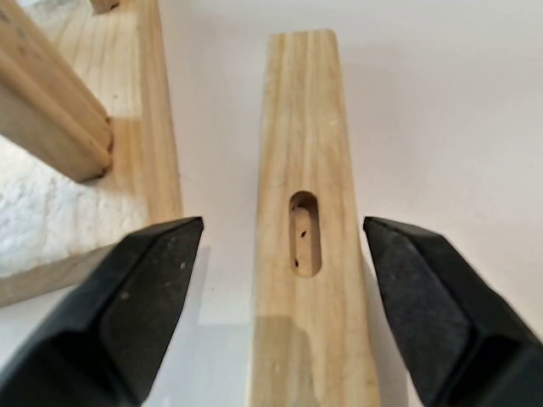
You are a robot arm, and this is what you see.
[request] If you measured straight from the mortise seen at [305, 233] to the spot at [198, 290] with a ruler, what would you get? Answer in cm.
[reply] around 5 centimetres
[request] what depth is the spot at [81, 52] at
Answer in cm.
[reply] around 15 centimetres
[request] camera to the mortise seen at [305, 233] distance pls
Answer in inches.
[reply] around 4 inches
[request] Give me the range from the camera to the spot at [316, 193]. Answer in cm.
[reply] around 10 centimetres
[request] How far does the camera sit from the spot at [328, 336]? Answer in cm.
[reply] around 8 centimetres
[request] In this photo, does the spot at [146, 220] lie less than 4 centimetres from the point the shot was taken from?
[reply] no
